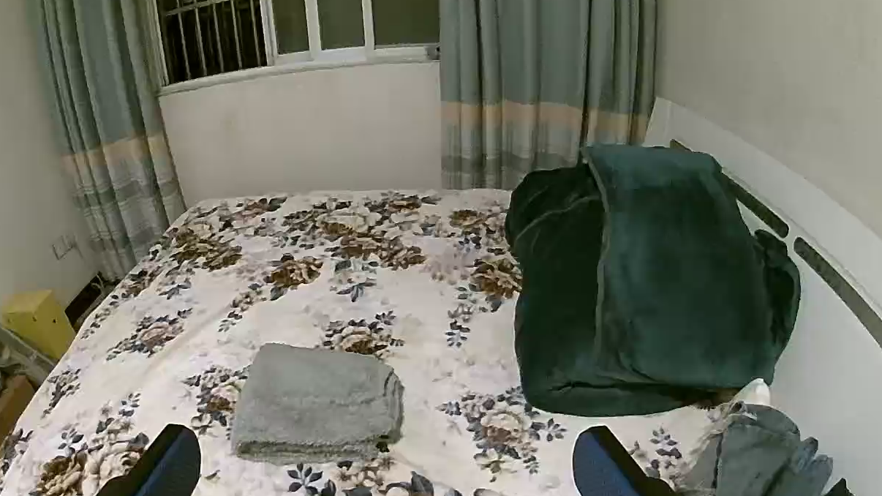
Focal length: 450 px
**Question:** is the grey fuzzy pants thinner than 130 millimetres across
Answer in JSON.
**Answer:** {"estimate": false}

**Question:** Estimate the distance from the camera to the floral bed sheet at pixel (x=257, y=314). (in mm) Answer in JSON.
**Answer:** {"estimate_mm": 1136}

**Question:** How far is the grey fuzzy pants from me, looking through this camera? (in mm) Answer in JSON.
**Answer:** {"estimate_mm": 803}

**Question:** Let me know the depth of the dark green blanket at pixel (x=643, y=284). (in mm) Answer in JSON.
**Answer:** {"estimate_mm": 764}

